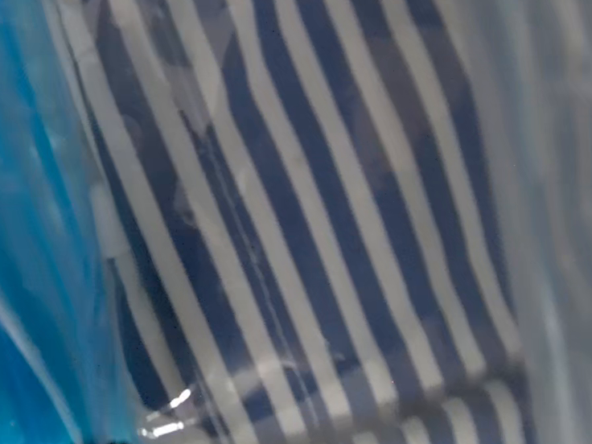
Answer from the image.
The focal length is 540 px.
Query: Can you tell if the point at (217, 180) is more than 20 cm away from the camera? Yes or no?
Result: no
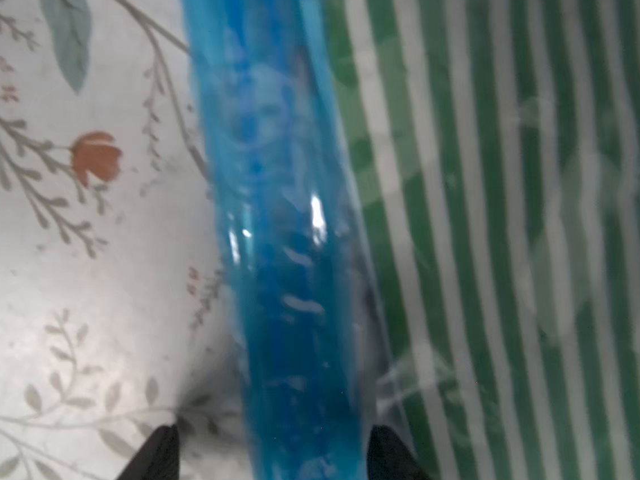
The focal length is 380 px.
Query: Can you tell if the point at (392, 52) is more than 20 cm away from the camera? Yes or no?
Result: no
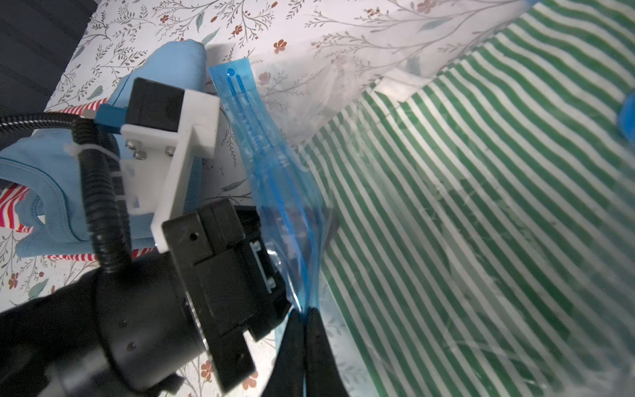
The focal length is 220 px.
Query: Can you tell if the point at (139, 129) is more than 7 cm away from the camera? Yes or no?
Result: yes
